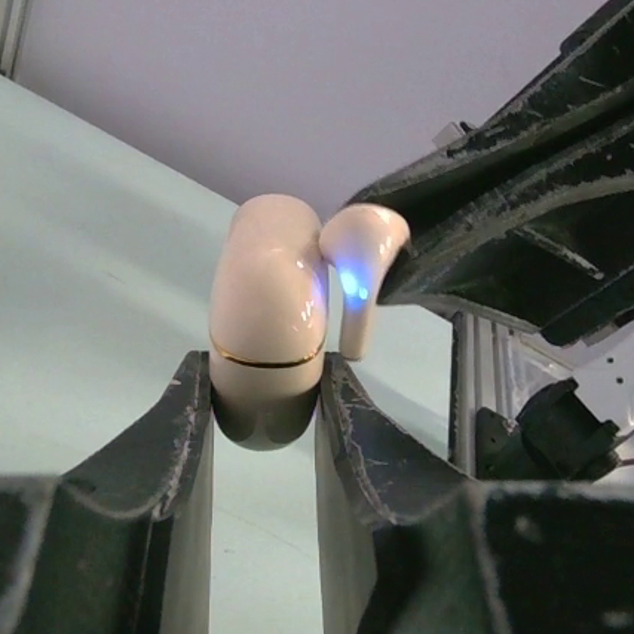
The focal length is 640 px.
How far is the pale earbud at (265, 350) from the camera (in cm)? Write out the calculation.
True size ~ 5.0 cm
Edges: (259, 449), (275, 194)
Apparent size = sqrt((275 - 259)**2 + (449 - 194)**2) = 256 px
Distance from the camera = focal length * true size / apparent size = 640 * 5.0 / 256 = 12.5 cm
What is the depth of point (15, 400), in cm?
49.0
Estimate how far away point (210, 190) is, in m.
0.849
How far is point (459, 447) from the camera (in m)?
0.688
